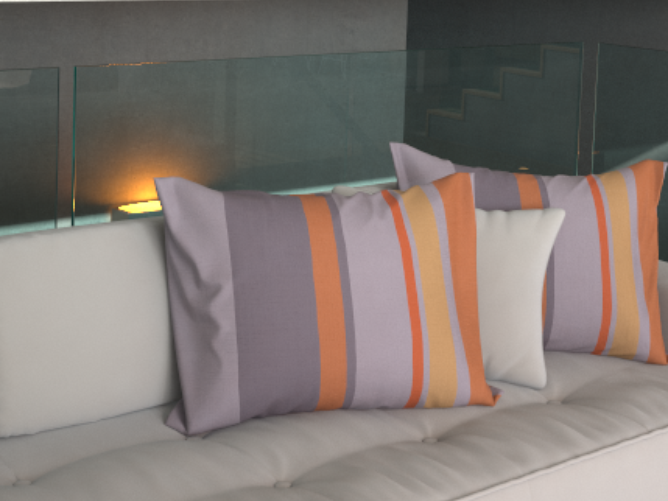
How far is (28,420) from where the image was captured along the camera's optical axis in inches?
109

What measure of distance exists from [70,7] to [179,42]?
492 millimetres

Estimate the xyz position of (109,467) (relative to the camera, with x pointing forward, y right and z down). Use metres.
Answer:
(2.62, -0.41, 0.39)

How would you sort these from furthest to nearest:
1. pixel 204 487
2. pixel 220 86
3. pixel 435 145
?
pixel 435 145
pixel 220 86
pixel 204 487

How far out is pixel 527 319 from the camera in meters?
3.12

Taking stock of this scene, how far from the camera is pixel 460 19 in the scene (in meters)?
8.49

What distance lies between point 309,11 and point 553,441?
10.6 ft

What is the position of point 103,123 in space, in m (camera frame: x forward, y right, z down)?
(3.88, -0.65, -0.36)

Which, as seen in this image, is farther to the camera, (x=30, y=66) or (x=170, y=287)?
(x=30, y=66)

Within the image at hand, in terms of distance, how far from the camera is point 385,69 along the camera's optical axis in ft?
14.7

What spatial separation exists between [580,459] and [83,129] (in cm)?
177

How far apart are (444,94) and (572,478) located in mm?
2169

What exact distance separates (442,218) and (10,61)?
245 cm

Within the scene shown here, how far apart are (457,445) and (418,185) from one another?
58cm

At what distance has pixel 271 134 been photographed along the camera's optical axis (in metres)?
4.25

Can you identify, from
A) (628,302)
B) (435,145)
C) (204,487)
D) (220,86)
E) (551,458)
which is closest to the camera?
(204,487)

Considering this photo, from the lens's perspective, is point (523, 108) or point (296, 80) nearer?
point (296, 80)

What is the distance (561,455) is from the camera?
2.74 meters

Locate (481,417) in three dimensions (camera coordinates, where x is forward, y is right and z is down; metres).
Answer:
(2.94, 0.31, 0.34)

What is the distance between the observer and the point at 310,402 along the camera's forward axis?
9.41 feet

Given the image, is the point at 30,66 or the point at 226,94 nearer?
the point at 226,94

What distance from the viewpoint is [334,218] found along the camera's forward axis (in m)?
2.88

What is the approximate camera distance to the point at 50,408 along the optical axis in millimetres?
2791
